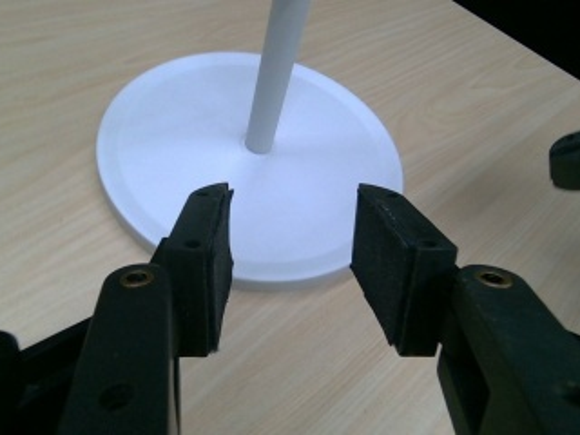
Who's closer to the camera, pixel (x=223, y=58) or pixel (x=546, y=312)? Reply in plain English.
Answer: Pixel (x=546, y=312).
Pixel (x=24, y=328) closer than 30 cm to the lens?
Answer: yes
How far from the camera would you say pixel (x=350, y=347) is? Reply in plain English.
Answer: Somewhere near 21.2 cm.
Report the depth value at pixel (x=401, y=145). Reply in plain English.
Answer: Close to 31.9 cm.
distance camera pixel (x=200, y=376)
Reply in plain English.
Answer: Estimated at 18.6 cm.
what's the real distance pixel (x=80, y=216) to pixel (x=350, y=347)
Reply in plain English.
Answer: approx 16.9 cm
